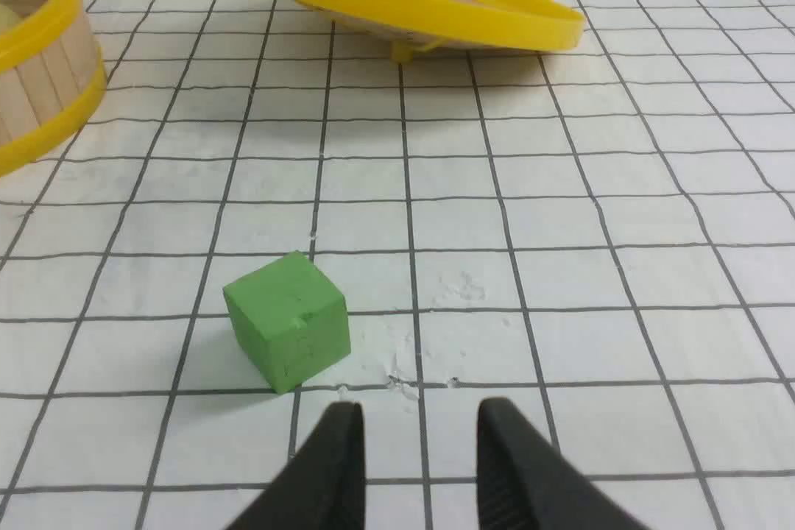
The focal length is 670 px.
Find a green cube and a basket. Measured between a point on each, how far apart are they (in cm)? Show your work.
Green cube: pixel (288, 319), depth: about 24.1 cm
Basket: pixel (3, 103), depth: about 34.7 cm
Offset in the image plane: about 19.4 cm
Depth offset = 34.7 - 24.1 = 10.6 cm
Distance = sqrt(offset in the image plane^2 + depth offset^2) = sqrt(19.4^2 + 10.6^2) = 22.1 cm
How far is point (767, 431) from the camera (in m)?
0.247
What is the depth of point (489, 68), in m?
0.448
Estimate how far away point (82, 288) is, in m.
0.303
